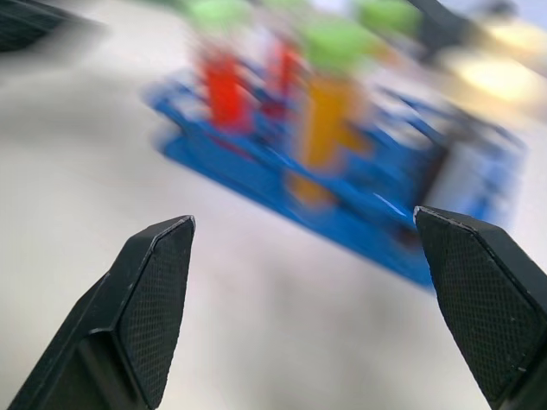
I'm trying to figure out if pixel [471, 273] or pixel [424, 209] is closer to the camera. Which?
It looks like pixel [471, 273] is nearer.
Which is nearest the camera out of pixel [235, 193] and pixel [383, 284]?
Pixel [383, 284] is the nearer one.
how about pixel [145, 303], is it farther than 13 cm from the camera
No
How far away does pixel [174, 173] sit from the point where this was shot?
Close to 25.9 cm.
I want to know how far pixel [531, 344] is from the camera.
Around 5.9 cm.
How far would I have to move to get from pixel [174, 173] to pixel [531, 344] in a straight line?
About 23.8 cm apart.
